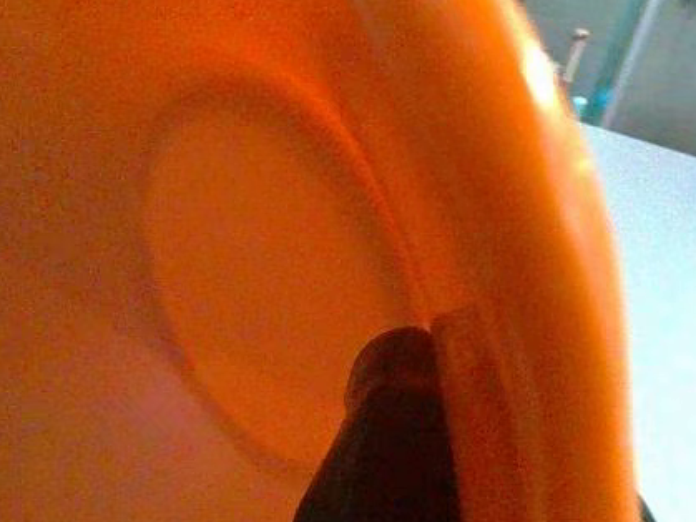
- Give the depth of the spot at pixel (582, 316) relative to the camera. (in centimetres) Number only.
= 5.4
- Give the depth of the spot at pixel (211, 182) relative to the camera. (in centimetres) Number only.
= 13.2
- Give the depth of the spot at pixel (396, 398) relative to the camera. (in centimetres) Number only.
= 7.0
- Give the depth of the spot at pixel (220, 113) relative to the camera. (in centimetres) Number only.
= 12.3
